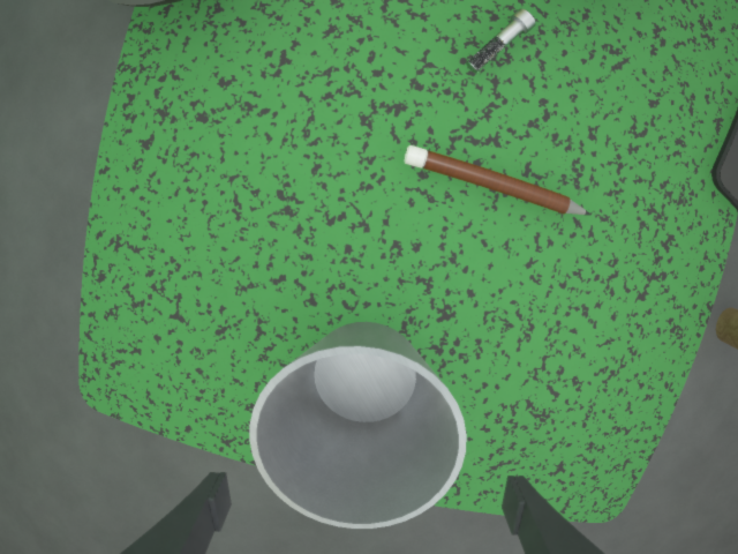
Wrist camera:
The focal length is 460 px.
What depth would a depth sensor at the camera report for the bolt at pixel (502, 39)? Reply in plain English.
The picture puts the bolt at pixel (502, 39) at a depth of 20.6cm.
Are the camera and the pen at pixel (491, 180) more than 51cm apart? True or false?
False.
What's the straight distance from the cup at pixel (359, 431) over to the spot at (359, 508)? Reply in plain English.
A string stretched from the cup at pixel (359, 431) to the spot at (359, 508) would measure 5.7cm.
How far apart are the pen at pixel (491, 180) and the bolt at pixel (502, 39) in real space, point to point? Reply in plain English.
The estimated distance from the bolt at pixel (502, 39) to the pen at pixel (491, 180) is 7.4cm.
Which of the spot at (31, 507) and the spot at (603, 371) is at the front, depth-wise? Reply in plain English.
From the camera's viewpoint, the closer of the spot at (31, 507) and the spot at (603, 371) is the spot at (603, 371).
Checking: how far is the cup at pixel (359, 431) from my camera right now? Reply in plain English.
The z-distance from the camera to the cup at pixel (359, 431) is 24.7cm.
Where along the depth axis is the spot at (158, 92), counting from the camera? Reply in plain English.
Seen from the camera, the spot at (158, 92) lies at a depth of 22.7cm.
As seen in the photo, which lies farther from the camera: the spot at (359, 508) or the spot at (8, 466)? Reply in plain English.
Looking at the spot at (359, 508) and the spot at (8, 466), the one further back is the spot at (8, 466).
